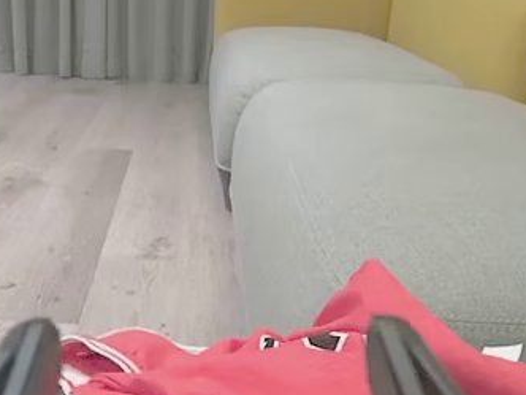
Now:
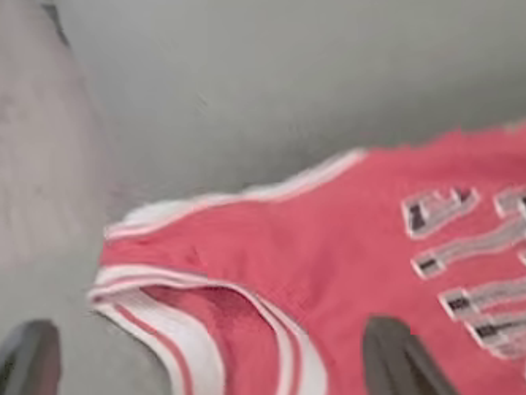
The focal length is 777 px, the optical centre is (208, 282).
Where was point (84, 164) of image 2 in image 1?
[212, 316]
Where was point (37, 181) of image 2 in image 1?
[164, 319]
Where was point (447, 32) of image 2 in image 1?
out of view
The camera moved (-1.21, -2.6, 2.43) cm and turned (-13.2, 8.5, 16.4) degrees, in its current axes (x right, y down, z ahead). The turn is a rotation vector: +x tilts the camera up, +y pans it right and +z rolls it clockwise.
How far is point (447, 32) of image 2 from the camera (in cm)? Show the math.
Match in image 1: out of view, so can't triangulate
Estimated depth ≈ 62.9 cm
